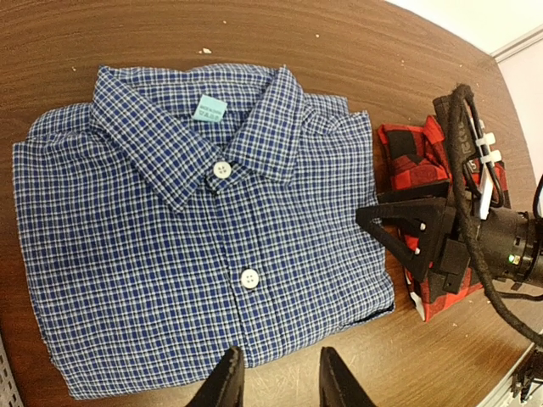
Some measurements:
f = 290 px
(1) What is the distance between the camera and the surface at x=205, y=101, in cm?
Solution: 18.7
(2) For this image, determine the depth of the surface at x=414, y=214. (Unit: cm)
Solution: 19.8
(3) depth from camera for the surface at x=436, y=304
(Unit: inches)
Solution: 10.3
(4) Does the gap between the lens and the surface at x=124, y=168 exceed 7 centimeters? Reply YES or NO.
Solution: YES
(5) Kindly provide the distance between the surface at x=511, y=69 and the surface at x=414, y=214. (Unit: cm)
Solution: 73.2
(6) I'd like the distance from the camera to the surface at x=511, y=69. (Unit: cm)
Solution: 52.8
